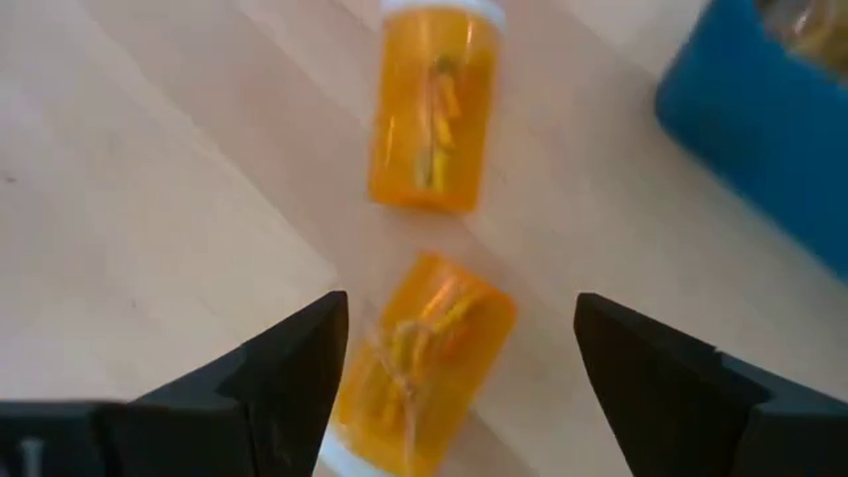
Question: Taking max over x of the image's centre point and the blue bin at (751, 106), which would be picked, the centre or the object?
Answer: the object

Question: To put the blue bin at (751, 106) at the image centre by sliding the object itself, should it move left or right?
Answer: left

